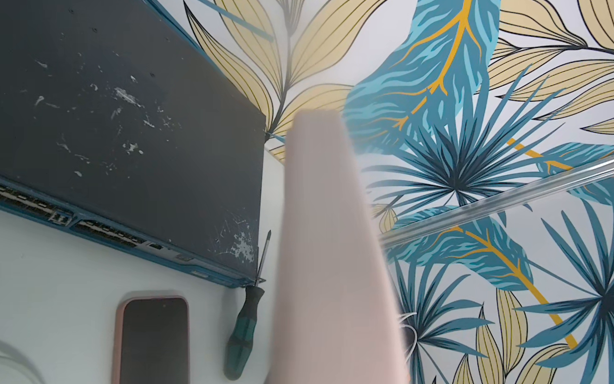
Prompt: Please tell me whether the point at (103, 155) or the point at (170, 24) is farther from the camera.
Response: As for the point at (103, 155) and the point at (170, 24), the farther away is the point at (170, 24).

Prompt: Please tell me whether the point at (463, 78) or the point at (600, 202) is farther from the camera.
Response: As for the point at (463, 78) and the point at (600, 202), the farther away is the point at (600, 202).

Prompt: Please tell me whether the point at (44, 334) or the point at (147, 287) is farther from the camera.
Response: As for the point at (44, 334) and the point at (147, 287), the farther away is the point at (147, 287).

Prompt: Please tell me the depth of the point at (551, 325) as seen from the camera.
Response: From where the picture was taken, the point at (551, 325) is about 68 centimetres away.

